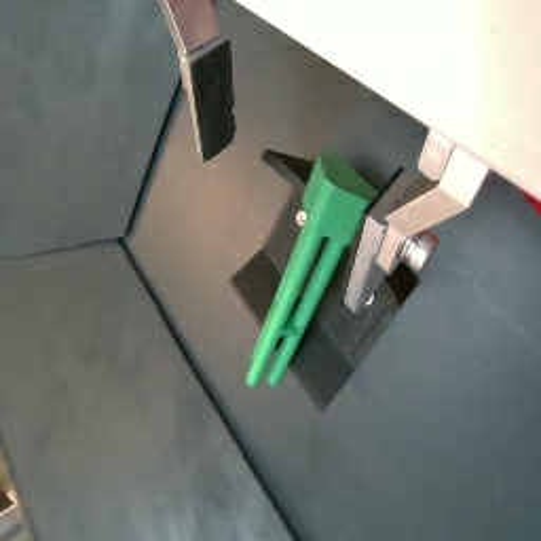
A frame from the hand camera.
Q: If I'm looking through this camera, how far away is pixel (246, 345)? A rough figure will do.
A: 35 cm
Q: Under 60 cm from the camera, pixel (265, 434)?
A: yes
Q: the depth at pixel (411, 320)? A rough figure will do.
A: 26 cm
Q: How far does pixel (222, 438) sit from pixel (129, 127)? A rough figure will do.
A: 29 cm
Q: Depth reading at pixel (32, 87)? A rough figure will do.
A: 36 cm
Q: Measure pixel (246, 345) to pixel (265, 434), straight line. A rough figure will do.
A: 7 cm
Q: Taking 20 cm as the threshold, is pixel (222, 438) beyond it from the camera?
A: yes
